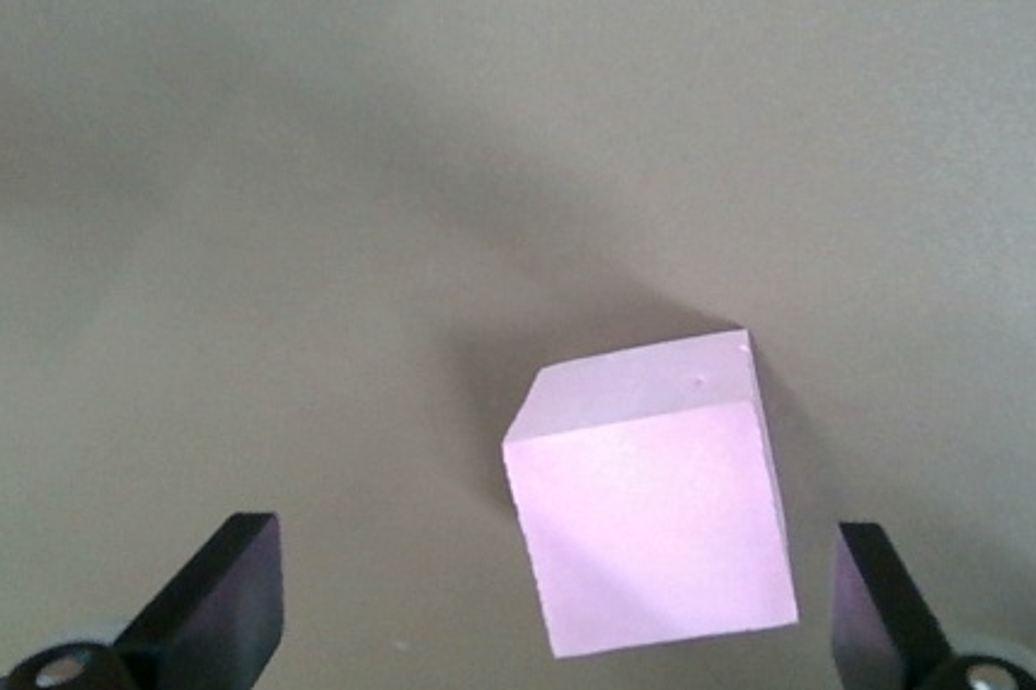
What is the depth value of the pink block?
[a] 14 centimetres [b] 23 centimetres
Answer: [b]
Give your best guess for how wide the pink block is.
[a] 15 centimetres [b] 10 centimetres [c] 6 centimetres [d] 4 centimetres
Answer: [c]
